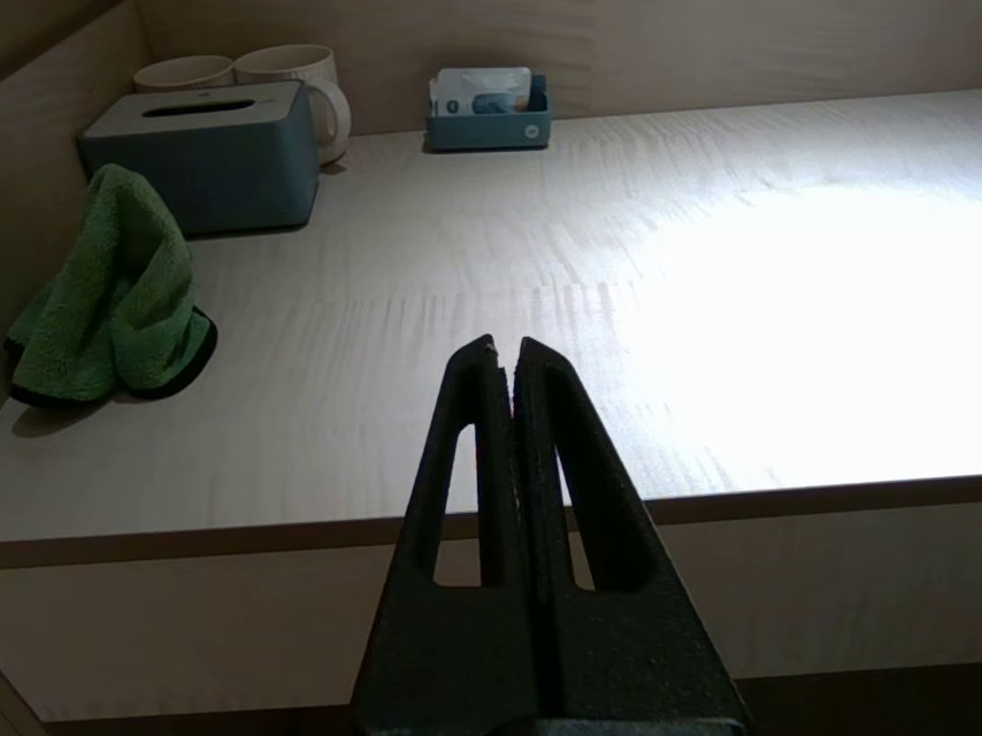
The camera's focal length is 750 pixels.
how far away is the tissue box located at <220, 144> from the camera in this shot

Its depth is about 552 mm.

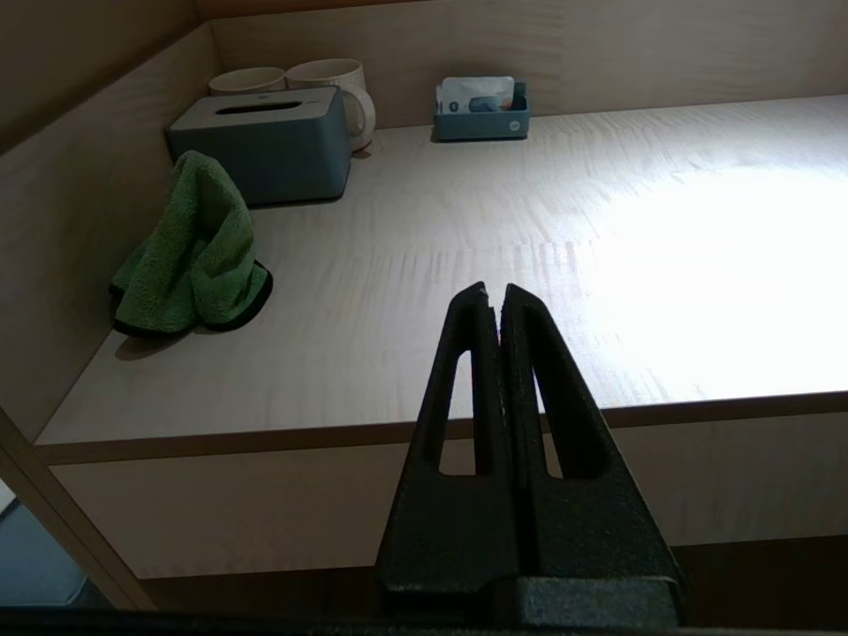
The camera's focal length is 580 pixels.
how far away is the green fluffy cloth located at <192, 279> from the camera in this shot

Its depth is about 436 mm.

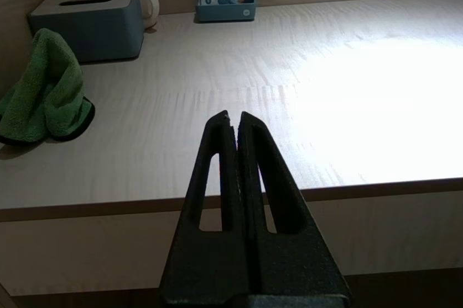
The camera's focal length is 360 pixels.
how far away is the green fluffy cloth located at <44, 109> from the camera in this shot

Its depth is about 437 mm.

